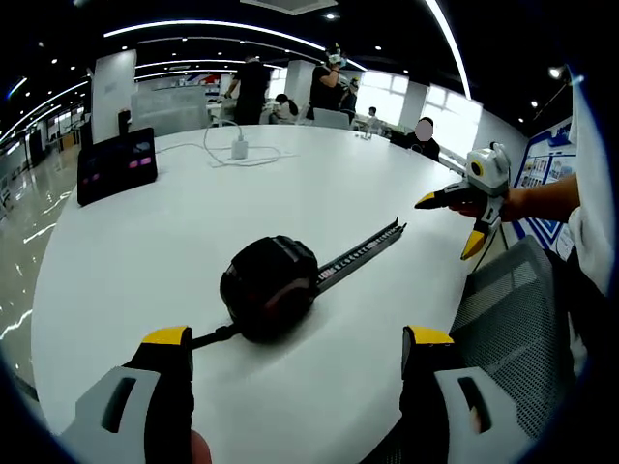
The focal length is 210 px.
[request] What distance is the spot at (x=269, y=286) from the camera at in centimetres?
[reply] Depth: 13.5 centimeters.
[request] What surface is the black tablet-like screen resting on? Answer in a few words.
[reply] A white tabletop
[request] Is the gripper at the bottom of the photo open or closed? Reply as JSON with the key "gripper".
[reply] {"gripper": "open"}
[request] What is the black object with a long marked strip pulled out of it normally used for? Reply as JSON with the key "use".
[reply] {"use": "measuring lengths"}
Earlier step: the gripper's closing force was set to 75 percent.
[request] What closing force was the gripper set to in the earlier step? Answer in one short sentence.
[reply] The closing force was set to 75 percent.
